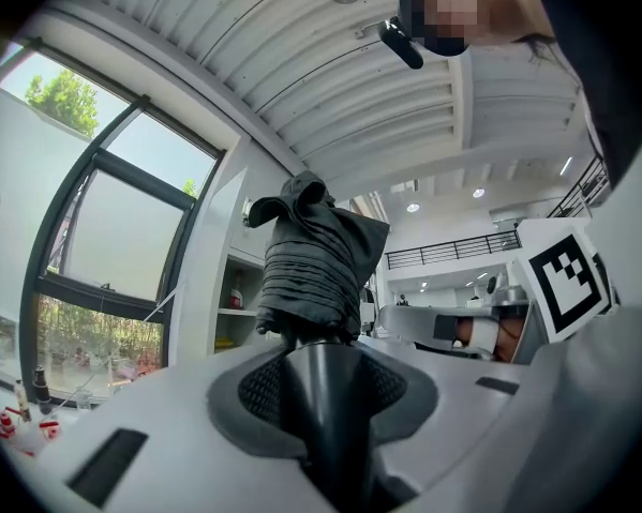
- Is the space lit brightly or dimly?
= Brightly, with daylight and ceiling lights
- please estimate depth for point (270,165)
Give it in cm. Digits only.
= 152.0
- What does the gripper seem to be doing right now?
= It seems to be handling a bunched-up piece of dark fabric that looks like a folded umbrella.
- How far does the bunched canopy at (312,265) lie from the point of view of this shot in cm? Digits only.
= 9.8
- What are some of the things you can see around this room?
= Windows, shelves, a railing, ceiling lights, bundled dark fabric, a black-and-white square marker
